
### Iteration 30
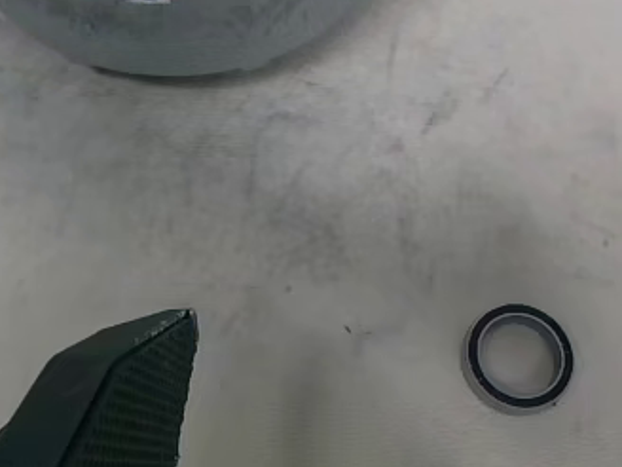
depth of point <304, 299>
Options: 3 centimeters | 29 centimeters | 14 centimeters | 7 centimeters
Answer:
14 centimeters

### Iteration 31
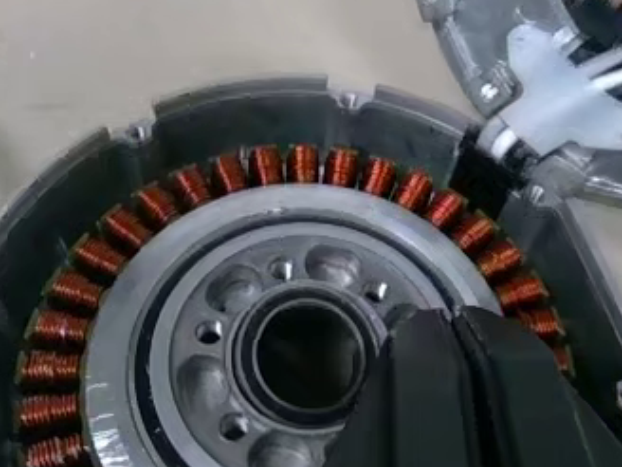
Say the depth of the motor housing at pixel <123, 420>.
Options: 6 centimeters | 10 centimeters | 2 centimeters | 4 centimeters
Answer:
10 centimeters
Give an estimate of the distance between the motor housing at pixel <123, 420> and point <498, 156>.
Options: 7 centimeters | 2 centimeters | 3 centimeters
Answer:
7 centimeters
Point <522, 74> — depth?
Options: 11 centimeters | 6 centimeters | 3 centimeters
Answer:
11 centimeters

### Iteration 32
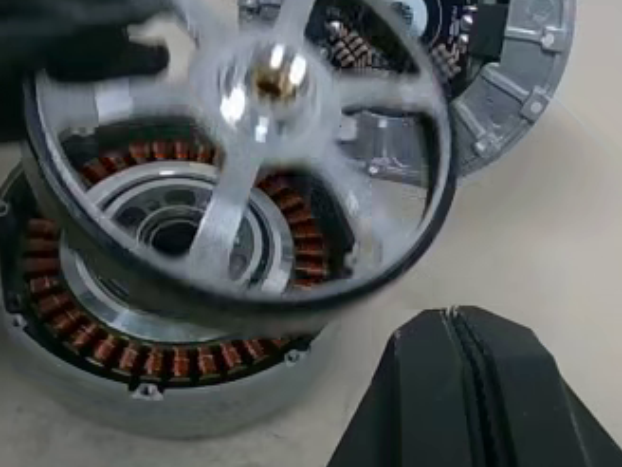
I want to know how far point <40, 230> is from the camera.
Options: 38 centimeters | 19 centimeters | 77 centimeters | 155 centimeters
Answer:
19 centimeters
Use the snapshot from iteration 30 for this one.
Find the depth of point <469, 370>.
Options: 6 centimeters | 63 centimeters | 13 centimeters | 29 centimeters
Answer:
13 centimeters

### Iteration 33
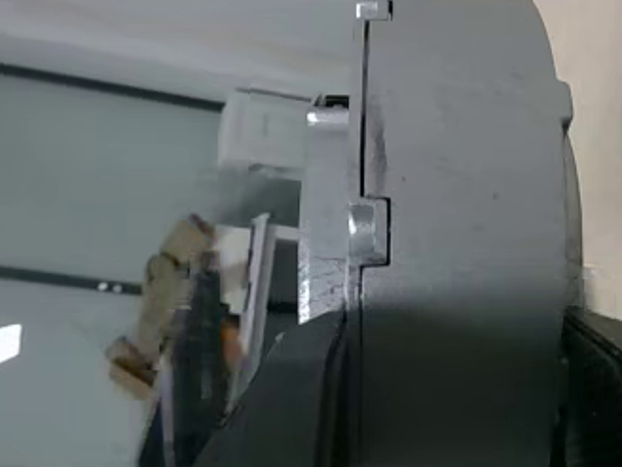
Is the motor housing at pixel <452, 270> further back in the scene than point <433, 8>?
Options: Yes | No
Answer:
No
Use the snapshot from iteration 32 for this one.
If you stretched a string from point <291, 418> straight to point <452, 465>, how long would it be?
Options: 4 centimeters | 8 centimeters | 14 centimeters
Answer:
14 centimeters
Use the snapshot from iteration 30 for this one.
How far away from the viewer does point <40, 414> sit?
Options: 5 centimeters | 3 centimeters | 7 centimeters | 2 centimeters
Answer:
7 centimeters
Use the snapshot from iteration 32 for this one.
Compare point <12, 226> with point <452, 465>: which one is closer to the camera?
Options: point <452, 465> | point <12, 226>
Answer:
point <452, 465>
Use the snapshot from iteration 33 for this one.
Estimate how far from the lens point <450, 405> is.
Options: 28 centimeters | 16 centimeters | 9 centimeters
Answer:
9 centimeters
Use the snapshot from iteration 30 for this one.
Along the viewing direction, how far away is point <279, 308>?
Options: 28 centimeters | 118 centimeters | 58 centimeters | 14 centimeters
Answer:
14 centimeters
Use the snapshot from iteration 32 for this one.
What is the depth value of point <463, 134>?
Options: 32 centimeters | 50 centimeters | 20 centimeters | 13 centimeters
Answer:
20 centimeters
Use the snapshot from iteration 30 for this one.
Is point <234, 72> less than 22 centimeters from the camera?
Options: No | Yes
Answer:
Yes
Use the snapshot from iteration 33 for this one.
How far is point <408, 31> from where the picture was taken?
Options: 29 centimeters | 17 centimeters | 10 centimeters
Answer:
10 centimeters
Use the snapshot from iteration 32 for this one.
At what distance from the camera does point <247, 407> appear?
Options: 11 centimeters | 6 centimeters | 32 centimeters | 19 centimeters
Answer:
19 centimeters
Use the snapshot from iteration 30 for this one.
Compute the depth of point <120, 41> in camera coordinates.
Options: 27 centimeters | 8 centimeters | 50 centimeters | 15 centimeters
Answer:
15 centimeters
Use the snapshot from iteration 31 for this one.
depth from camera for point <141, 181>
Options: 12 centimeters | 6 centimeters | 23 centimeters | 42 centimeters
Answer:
12 centimeters
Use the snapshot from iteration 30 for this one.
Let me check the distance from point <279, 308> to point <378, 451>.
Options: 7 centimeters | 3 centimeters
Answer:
3 centimeters
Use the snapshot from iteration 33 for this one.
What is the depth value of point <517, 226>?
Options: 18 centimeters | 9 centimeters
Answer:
9 centimeters
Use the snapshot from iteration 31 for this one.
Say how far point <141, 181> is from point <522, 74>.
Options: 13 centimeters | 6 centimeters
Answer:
6 centimeters
